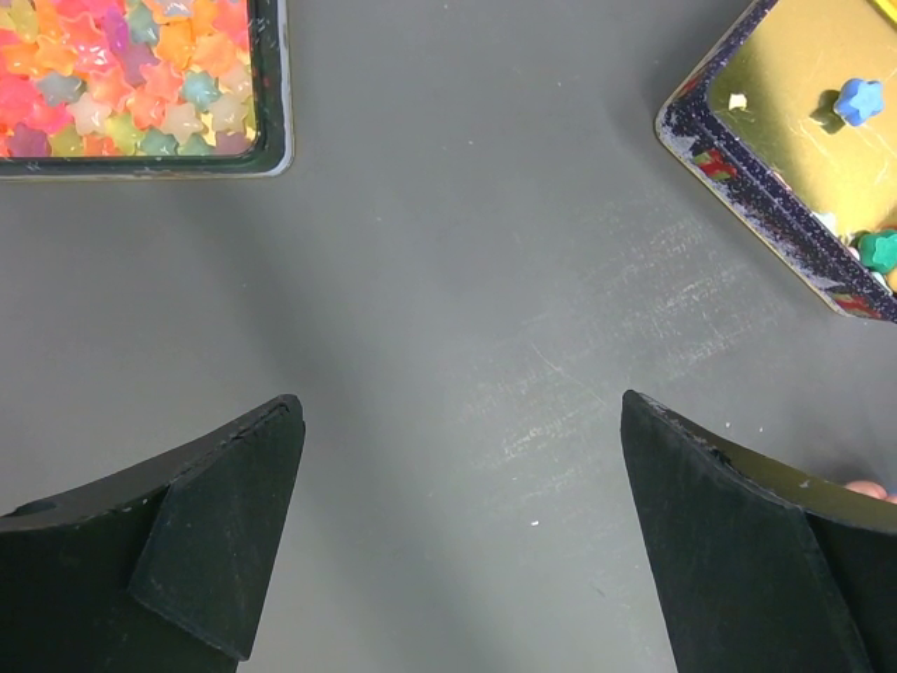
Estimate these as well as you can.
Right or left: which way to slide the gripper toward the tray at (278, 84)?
left
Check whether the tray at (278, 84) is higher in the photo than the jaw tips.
yes
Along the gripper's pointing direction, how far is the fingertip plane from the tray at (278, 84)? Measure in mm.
189 mm
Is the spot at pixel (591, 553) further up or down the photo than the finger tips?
down
